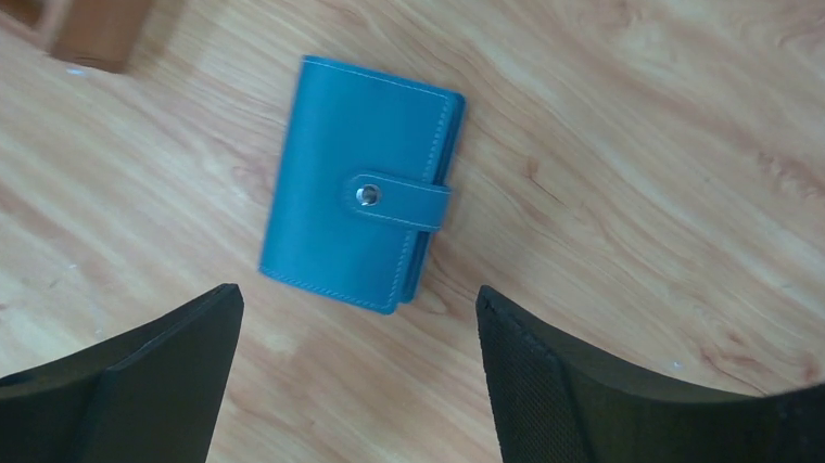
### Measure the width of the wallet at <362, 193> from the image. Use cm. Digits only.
7.8

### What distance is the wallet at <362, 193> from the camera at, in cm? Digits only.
20.7

